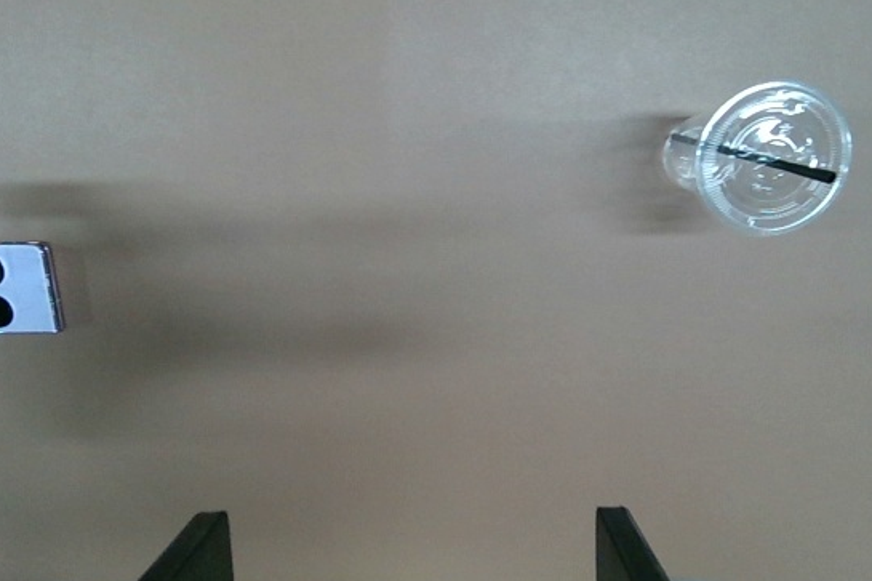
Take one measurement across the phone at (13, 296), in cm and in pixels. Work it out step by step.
Physical span ~ 8.3 cm
Opposite edges: (9, 244), (17, 331)
Apparent span = sqrt((17 - 9)**2 + (331 - 244)**2) = 87 px
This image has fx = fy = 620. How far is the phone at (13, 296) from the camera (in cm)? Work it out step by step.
Depth = focal length * physical span / apparent span = 620 * 8.3 / 87 = 59.1 cm
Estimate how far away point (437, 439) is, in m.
0.607
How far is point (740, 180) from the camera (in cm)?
40.0
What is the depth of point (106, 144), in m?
0.547
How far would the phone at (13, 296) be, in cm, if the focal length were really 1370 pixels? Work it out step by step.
Depth = focal length * physical span / apparent span = 1370 * 8.3 / 87 = 130.7 cm
